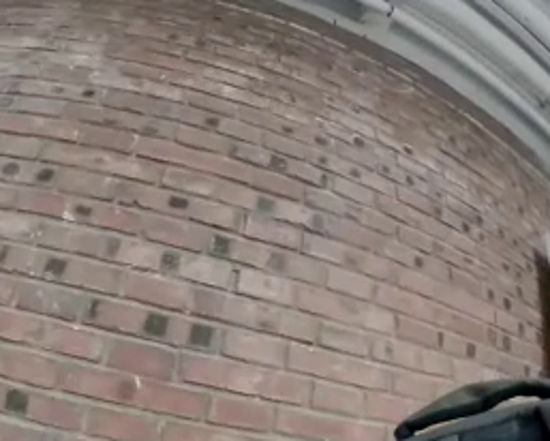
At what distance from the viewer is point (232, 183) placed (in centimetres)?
69.0

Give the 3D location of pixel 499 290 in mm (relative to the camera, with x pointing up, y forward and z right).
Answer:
(-157, 864, 660)

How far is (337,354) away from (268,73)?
749mm

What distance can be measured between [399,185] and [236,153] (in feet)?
1.423

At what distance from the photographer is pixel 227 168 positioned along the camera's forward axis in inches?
27.82

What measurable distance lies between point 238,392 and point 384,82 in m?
1.084

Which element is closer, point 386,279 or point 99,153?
point 99,153

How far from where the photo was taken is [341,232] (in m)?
0.726

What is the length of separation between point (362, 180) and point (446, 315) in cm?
38.3

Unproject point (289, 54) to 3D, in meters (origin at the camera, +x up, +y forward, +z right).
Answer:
(0.503, 1.013, 0.052)

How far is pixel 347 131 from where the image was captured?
35.83 inches

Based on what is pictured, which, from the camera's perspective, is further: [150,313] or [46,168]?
[46,168]

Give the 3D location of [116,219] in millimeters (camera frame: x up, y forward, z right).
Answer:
(14, 566, -286)

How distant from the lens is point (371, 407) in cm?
55.0

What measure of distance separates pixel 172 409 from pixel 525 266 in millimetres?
1156

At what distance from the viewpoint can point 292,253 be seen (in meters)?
0.654

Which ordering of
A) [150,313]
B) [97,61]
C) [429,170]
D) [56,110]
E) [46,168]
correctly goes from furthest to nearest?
[429,170]
[97,61]
[56,110]
[46,168]
[150,313]

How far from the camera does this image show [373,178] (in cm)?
85.3

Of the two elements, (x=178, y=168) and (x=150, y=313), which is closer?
(x=150, y=313)

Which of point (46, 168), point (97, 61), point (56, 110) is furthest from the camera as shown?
point (97, 61)

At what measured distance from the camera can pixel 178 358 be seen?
477mm

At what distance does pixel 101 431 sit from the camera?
375 mm

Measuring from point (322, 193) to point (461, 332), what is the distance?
477 mm
